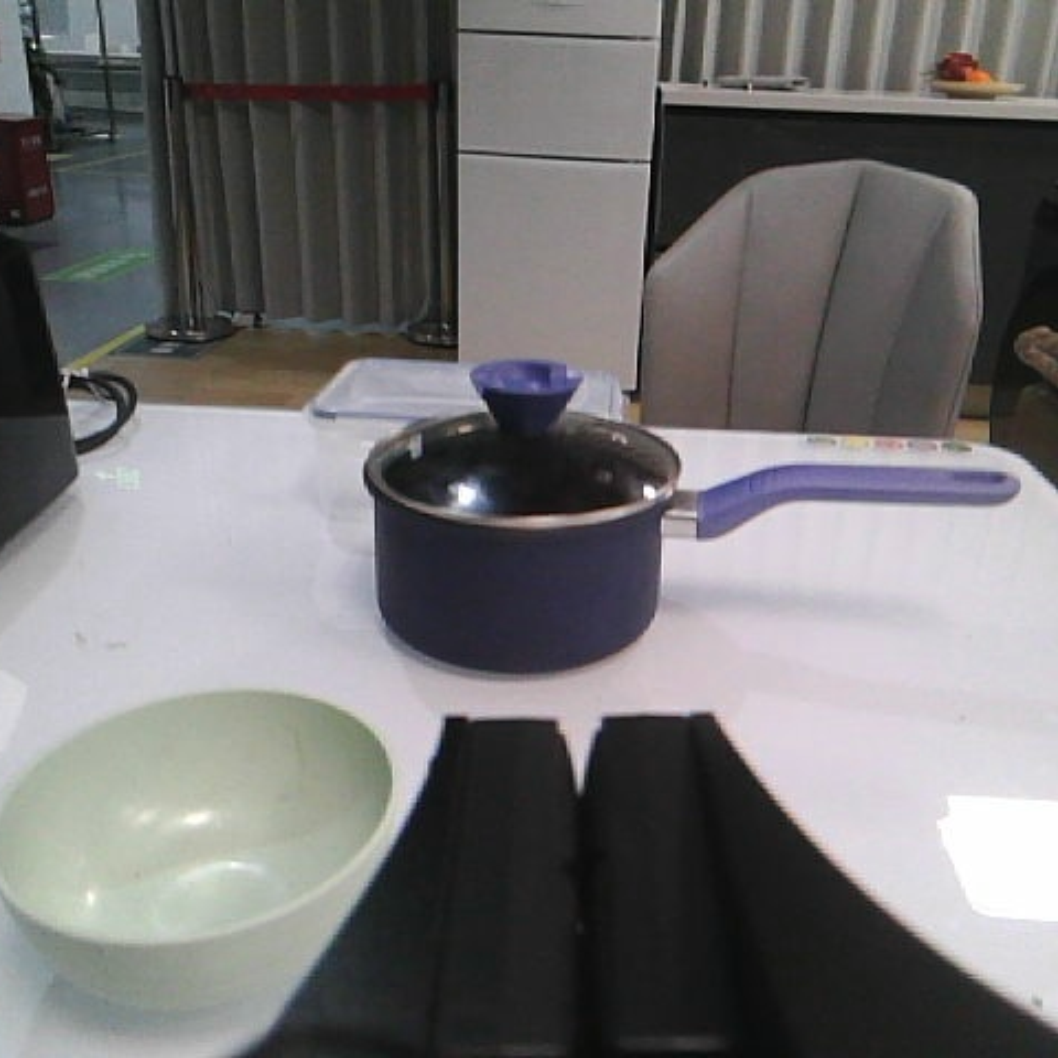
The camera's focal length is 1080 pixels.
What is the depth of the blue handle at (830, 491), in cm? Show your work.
Physical size ≈ 16.2 cm
Endpoints: (696, 507), (1001, 471)
Size in pixels = √((1001 − 696)² + (507 − 471)²) = 307 px
Depth = focal length × physical size ÷ size in pixels = 1080 × 16.2 ÷ 307 = 57.0 cm
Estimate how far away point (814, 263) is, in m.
1.60
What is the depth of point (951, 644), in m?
0.62
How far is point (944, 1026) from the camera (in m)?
0.07
